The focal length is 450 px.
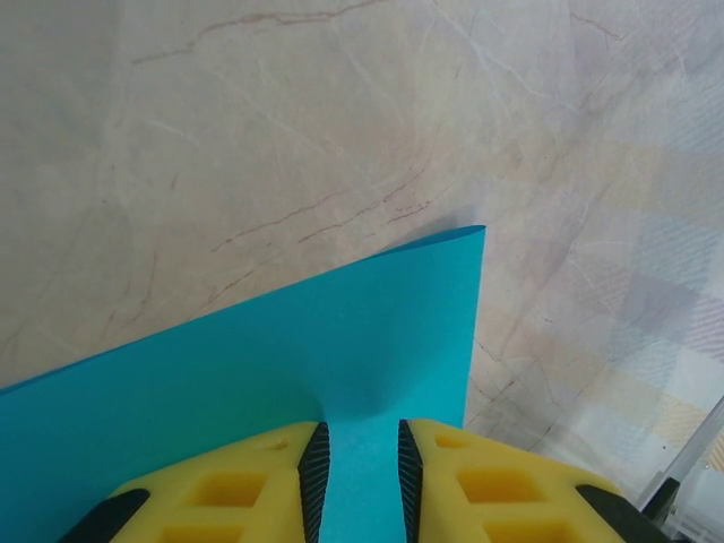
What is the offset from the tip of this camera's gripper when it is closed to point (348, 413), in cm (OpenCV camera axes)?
(-0.2, -0.6, 0.0)

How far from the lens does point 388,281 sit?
87 mm

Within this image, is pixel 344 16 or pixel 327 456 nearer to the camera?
pixel 344 16

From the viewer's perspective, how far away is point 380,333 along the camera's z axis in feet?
0.296

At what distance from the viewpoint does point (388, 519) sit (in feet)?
0.392

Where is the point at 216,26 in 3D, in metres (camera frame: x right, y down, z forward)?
(-0.017, -0.030, 0.054)

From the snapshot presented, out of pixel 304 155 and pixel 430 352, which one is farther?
pixel 430 352

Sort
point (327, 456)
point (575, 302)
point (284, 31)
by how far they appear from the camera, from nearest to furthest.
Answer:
1. point (284, 31)
2. point (327, 456)
3. point (575, 302)

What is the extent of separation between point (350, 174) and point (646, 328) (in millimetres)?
208

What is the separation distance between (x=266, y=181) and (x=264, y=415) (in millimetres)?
42

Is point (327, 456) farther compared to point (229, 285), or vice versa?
point (327, 456)

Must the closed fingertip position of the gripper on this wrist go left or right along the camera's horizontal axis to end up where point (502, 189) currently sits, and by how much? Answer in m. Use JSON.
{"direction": "right", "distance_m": 0.033}

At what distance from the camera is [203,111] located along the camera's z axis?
0.186ft

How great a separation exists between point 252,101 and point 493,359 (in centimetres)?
10.0

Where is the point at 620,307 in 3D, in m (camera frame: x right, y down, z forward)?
(0.109, 0.014, 0.182)

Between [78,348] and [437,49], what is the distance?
0.239 feet

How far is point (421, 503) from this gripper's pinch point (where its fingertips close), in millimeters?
26

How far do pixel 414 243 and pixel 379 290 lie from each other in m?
0.012

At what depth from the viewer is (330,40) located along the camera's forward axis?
0.211 ft

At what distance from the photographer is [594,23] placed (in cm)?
10.3

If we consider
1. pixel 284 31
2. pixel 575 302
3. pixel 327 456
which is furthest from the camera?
pixel 575 302

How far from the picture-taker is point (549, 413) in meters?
0.172

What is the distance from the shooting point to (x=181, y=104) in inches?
2.17

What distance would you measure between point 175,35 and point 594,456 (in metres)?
0.272

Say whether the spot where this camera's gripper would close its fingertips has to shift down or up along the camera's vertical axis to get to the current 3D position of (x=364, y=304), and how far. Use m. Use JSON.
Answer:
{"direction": "up", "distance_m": 0.029}

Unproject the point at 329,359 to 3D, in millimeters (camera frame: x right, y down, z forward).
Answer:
(-5, 16, 84)

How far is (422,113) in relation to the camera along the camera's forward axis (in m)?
0.080
